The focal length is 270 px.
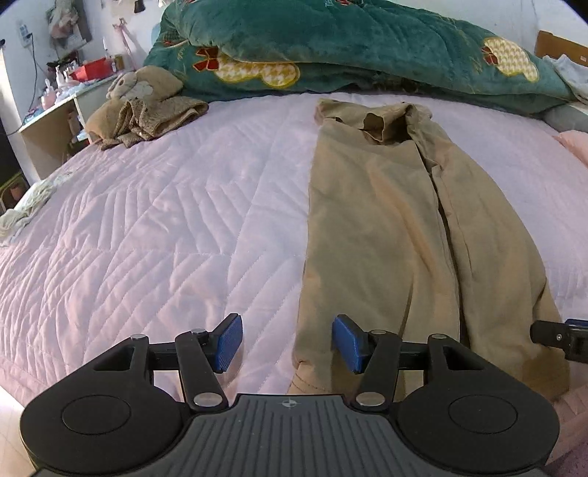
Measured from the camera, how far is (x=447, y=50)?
53.0cm

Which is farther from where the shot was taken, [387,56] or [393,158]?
[387,56]

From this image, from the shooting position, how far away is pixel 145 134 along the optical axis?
0.495 meters

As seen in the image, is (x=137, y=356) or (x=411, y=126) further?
(x=411, y=126)

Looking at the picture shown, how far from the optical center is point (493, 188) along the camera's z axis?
23.6cm

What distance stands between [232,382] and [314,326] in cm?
6.9

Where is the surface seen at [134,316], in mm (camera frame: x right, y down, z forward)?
(-127, 51, 201)

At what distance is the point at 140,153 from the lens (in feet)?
1.480

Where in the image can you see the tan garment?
(386, 228)

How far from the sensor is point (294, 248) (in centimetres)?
23.6

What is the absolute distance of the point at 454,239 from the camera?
0.210m

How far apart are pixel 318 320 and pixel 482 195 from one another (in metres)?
0.226

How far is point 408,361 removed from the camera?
9.0 centimetres

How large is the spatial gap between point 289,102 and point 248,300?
54.4cm

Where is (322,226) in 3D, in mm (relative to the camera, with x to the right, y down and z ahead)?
(28, -23, 235)

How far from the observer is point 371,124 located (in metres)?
0.354

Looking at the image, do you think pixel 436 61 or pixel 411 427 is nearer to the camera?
pixel 411 427

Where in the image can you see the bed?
(154, 205)

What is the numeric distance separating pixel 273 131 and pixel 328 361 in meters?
0.409
